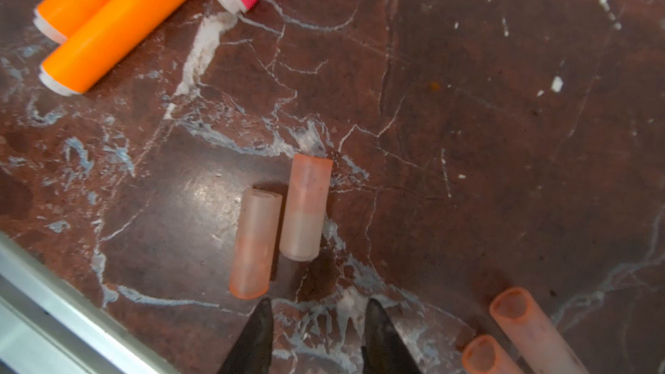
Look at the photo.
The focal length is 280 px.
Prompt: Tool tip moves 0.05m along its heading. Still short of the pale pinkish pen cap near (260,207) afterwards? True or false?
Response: False.

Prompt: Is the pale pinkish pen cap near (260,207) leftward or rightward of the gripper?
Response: Left.

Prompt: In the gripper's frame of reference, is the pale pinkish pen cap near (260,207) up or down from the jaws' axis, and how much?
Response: 0.024m up.

